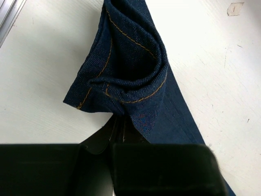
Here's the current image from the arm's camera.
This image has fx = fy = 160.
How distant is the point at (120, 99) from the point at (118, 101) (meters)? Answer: 0.003 meters.
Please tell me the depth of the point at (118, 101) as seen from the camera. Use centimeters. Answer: 13.2 centimeters.
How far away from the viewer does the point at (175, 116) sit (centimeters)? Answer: 33.4 centimeters.
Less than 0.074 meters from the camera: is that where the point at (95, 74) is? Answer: Nope.
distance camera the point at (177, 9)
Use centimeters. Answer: 26.1 centimeters.
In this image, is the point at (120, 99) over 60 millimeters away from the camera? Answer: Yep.
